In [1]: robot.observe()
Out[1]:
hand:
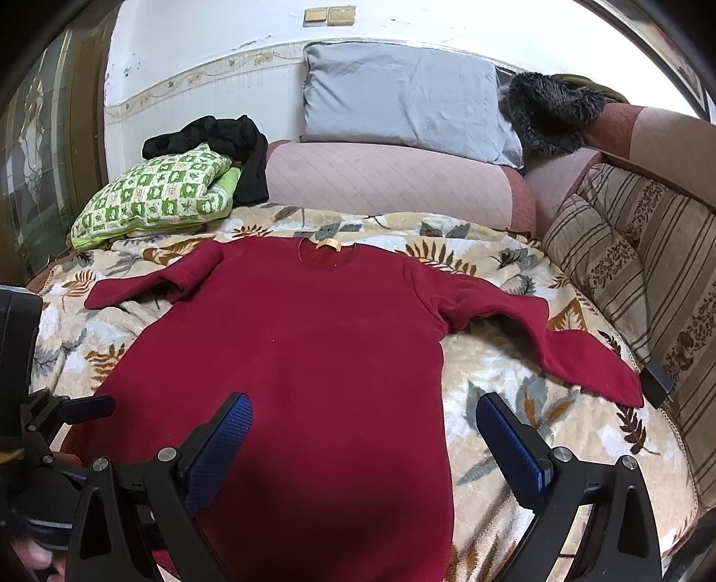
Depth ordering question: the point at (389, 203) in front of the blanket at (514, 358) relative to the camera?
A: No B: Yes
A
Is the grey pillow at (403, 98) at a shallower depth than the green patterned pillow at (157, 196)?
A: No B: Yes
A
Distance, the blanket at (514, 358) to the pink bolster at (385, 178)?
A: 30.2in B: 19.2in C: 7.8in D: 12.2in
B
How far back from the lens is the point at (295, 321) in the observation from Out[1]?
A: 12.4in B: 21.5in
A
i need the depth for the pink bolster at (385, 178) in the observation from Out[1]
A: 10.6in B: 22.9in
B
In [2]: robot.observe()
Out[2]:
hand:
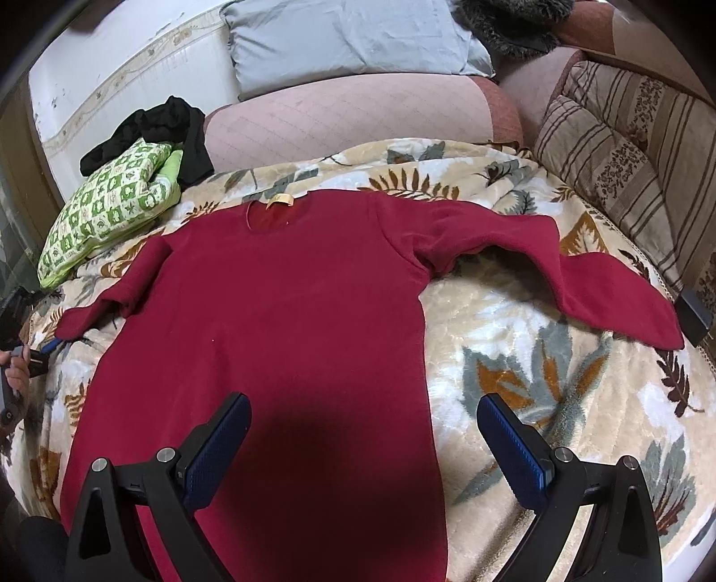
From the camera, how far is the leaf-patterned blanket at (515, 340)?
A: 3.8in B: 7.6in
B
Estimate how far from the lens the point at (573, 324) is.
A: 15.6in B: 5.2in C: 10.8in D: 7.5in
D
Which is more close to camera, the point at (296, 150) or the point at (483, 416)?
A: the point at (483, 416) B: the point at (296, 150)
A
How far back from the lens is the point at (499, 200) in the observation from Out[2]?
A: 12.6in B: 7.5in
A
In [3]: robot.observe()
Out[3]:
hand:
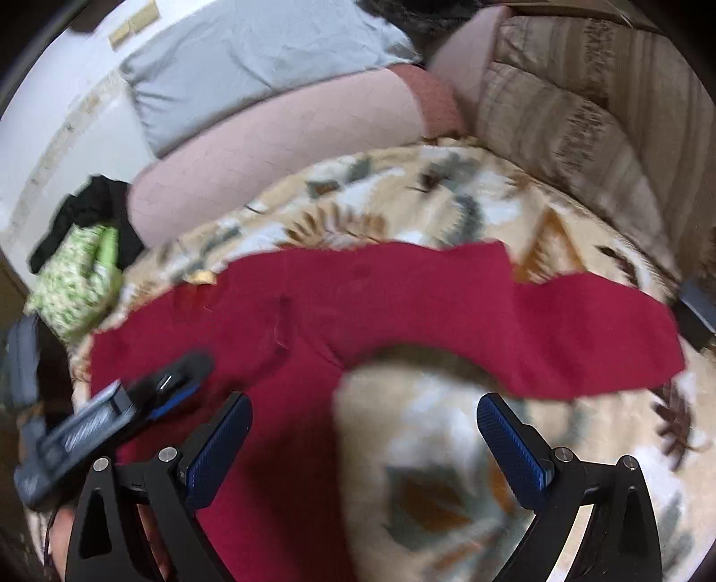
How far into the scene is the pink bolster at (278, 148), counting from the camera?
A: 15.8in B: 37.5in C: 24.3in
A
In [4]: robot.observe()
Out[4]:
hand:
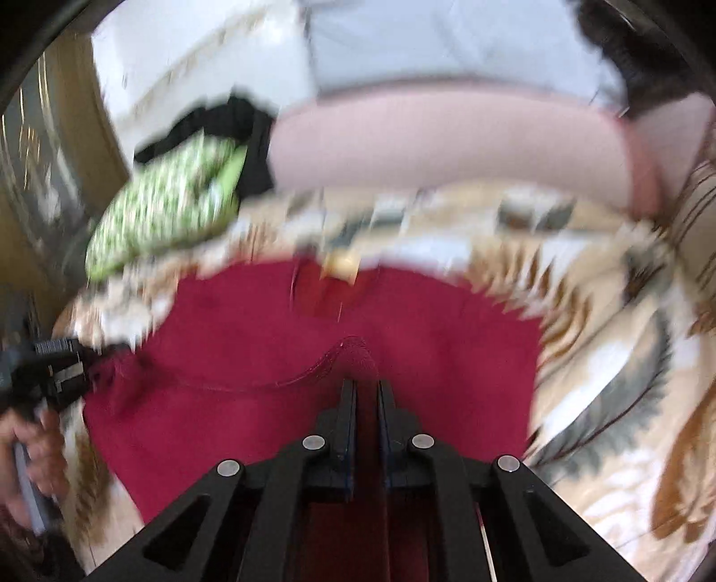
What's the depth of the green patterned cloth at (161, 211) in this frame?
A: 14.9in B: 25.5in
A
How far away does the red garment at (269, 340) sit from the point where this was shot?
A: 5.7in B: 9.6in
B
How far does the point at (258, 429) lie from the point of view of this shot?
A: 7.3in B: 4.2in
A
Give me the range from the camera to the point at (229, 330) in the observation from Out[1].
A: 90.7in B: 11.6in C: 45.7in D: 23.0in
B
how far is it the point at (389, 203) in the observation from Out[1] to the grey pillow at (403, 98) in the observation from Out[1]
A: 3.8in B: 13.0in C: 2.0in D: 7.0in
B
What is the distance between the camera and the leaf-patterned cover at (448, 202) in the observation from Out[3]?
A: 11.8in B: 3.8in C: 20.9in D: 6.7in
A
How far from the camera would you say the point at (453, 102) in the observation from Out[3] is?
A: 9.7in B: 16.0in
B
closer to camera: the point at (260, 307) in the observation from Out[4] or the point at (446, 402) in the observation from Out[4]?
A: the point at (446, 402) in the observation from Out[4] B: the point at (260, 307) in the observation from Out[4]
A
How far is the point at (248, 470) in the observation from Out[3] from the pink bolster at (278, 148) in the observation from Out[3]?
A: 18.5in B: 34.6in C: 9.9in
A
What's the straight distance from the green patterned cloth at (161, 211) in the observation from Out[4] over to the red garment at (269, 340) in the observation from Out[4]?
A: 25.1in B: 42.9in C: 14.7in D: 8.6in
C
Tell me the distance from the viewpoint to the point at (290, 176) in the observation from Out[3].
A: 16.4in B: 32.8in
A
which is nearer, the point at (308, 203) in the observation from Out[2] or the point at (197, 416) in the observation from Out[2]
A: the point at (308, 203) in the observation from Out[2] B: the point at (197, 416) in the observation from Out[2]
B
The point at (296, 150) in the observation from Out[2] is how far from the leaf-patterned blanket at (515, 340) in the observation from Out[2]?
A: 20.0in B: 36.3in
A
